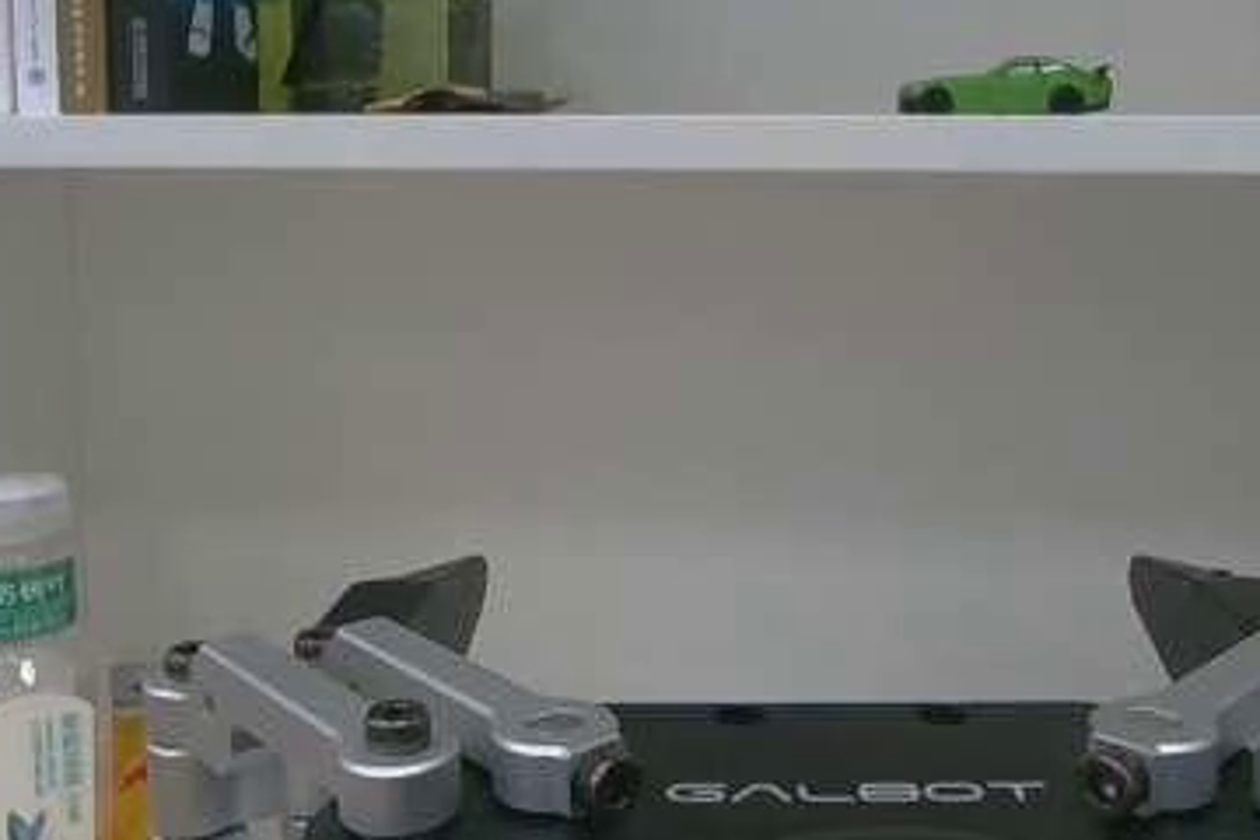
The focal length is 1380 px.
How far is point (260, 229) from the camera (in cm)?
72.1
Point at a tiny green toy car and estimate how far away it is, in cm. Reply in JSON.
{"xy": [1034, 82], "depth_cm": 52.6}
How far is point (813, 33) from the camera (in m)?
0.68
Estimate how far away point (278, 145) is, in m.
0.46
